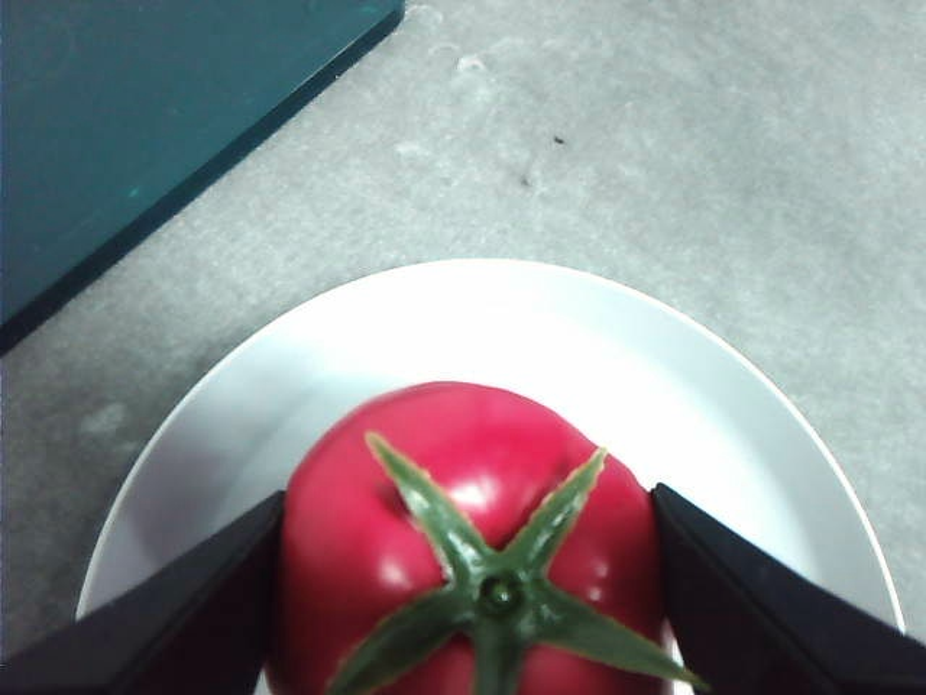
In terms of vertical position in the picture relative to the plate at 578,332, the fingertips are further down.
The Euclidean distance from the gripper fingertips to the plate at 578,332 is 3.5 inches.
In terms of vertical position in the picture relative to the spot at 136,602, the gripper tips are further up.
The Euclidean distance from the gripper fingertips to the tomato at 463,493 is 0.3 inches.
